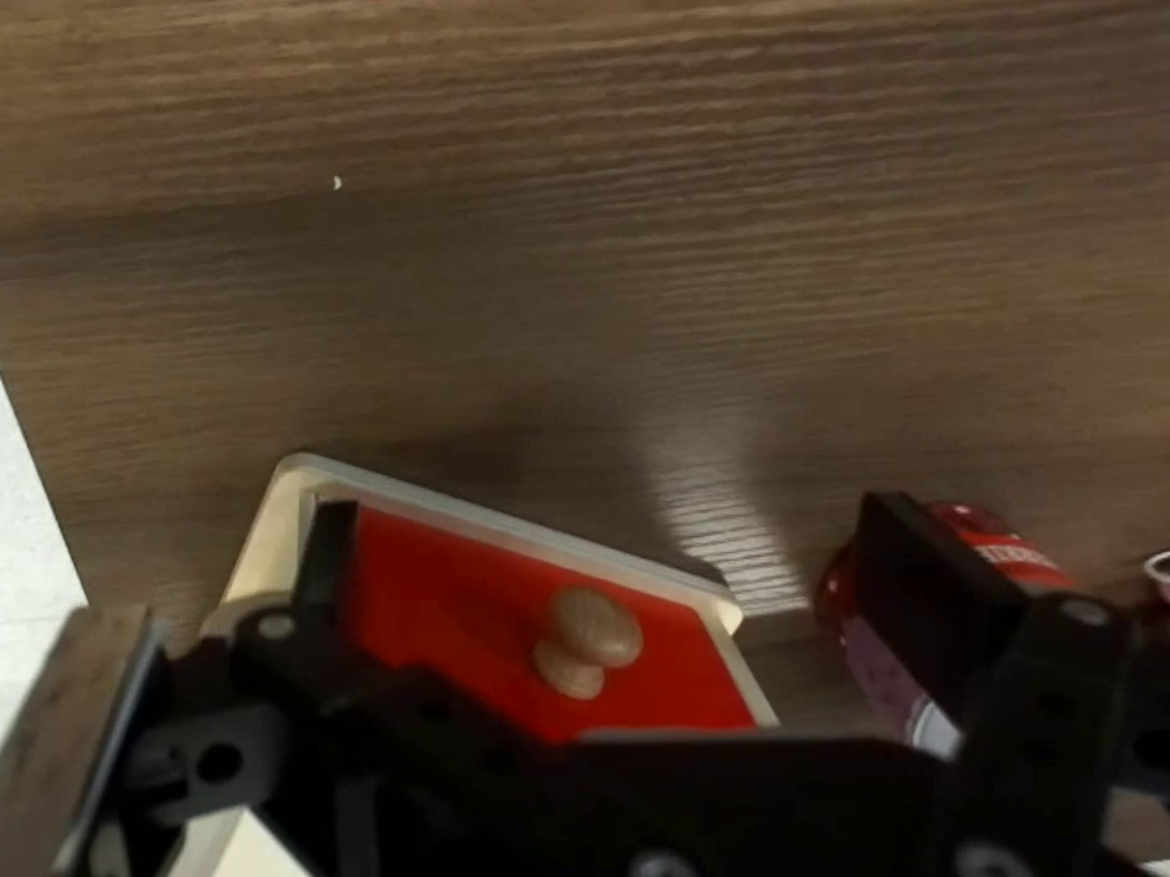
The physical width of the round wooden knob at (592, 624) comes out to 0.016 meters.
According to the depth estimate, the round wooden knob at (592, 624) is 0.209 meters from the camera.
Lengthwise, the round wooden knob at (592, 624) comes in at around 0.022 meters.
